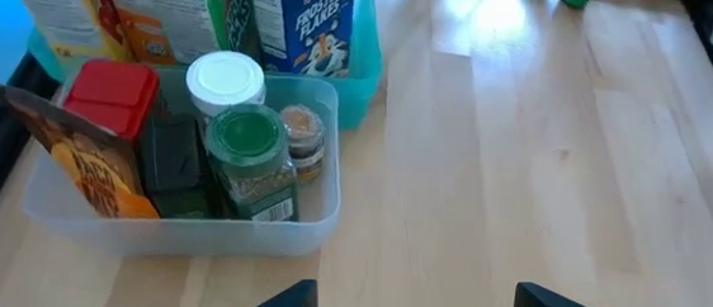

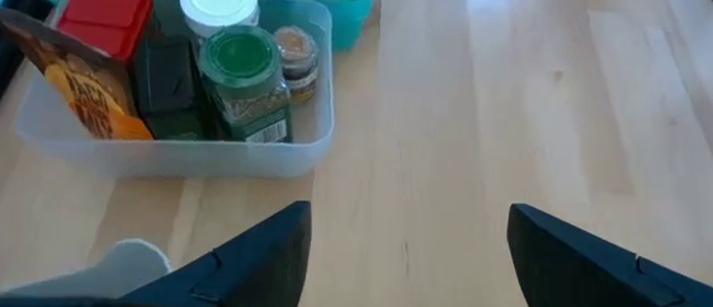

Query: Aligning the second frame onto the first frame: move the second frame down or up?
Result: down
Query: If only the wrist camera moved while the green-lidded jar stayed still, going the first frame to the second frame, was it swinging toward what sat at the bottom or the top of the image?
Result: the bottom
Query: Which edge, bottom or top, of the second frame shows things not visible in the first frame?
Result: bottom
